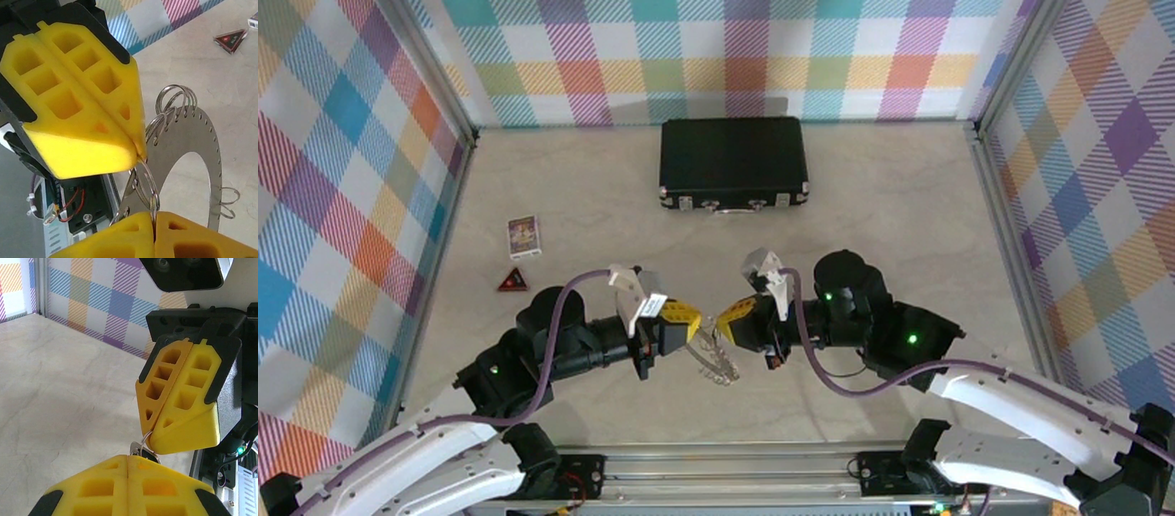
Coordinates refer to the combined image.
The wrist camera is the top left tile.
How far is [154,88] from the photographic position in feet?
1.824

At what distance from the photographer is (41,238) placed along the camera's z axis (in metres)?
0.457

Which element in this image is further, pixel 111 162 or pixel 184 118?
pixel 184 118

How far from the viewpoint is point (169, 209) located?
387 mm

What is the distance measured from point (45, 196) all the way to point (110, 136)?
454 mm

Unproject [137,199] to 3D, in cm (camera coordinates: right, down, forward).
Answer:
(0.4, 2.9, 11.8)

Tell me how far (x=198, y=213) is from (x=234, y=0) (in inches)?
19.68

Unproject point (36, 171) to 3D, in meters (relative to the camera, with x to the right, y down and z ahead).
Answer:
(-0.128, 0.059, 0.405)

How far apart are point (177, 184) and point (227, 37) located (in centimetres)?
31.8

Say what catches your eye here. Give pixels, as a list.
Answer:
- keyring (147, 183)

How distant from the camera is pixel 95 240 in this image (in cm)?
7.5

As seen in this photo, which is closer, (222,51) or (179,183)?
(179,183)

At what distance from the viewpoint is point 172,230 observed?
0.255ft

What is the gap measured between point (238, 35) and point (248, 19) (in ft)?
0.120

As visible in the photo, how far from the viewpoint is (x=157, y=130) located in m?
0.133

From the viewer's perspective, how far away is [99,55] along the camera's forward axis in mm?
112

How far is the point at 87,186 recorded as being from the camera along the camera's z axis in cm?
46.6

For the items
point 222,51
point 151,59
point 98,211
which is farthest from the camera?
point 151,59
